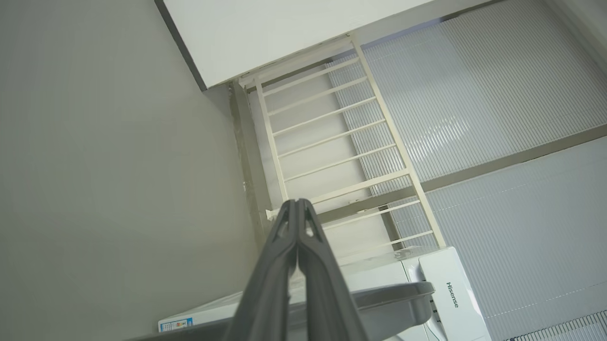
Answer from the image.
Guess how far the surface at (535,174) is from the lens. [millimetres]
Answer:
1105 millimetres
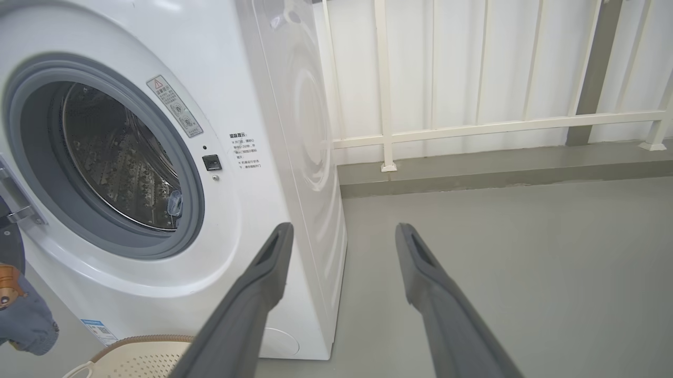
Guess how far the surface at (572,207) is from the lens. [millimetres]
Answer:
822 millimetres
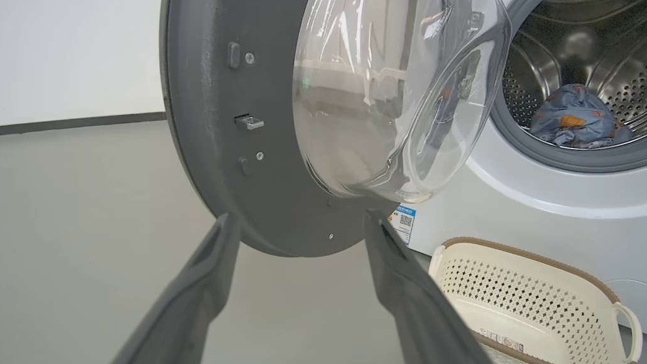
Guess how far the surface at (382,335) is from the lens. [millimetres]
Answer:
564 millimetres
